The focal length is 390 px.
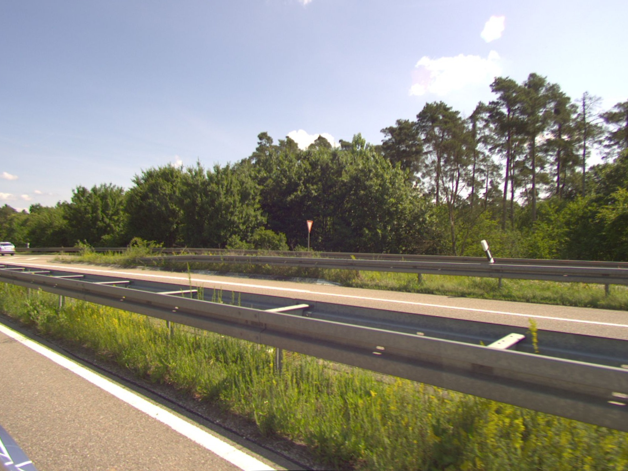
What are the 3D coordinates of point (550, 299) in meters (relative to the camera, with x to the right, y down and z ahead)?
(4.82, 1.27, 8.14)

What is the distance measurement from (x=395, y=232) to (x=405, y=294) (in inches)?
1163

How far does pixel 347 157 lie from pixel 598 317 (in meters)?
31.7

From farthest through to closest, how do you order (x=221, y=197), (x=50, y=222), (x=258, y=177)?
(x=50, y=222)
(x=258, y=177)
(x=221, y=197)

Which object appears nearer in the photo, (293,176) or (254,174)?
(293,176)

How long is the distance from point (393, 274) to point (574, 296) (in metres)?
4.97

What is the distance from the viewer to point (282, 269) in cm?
1331

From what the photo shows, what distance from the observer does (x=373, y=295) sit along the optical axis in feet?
30.7

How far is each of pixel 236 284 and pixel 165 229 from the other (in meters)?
27.2

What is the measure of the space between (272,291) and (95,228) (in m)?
40.4

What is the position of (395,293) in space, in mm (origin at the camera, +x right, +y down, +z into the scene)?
(1991, 1380, 9703)

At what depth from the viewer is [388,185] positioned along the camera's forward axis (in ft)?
107

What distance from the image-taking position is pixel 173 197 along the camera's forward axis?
1282 inches

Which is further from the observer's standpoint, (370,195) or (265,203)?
(265,203)

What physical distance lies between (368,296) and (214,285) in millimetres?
4941

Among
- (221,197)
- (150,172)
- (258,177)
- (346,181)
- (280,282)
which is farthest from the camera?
(258,177)

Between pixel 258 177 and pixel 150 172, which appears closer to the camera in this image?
pixel 150 172

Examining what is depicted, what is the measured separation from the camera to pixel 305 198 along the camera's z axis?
119 ft

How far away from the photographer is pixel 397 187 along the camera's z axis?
33898 millimetres

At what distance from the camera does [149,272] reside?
16.9 m

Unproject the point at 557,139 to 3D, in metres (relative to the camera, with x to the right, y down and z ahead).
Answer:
(26.63, -10.23, 43.71)

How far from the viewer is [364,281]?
37.5 feet

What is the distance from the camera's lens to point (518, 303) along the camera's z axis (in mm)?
7960
